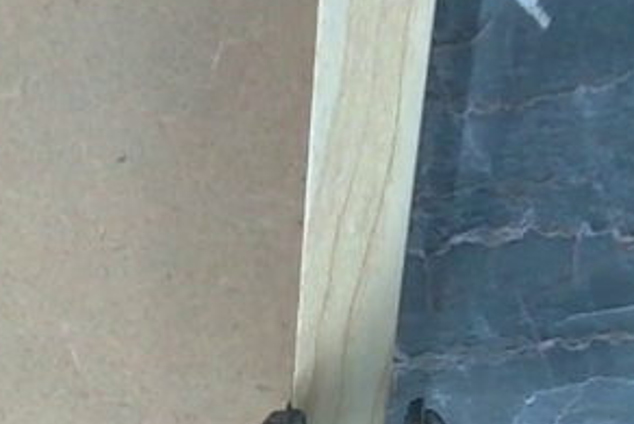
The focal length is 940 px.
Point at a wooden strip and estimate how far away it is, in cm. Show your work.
Position in the image: (350, 146)
Opposite edges: (297, 312), (395, 321)
Apparent span = √((395 − 297)² + (321 − 312)²) = 98 px
True span ≈ 1.5 cm
Distance = focal length × true span ÷ apparent span = 940 × 1.5 ÷ 98 = 14.4 cm
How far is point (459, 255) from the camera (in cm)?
15.4
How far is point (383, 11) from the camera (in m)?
0.124
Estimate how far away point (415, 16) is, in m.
0.123
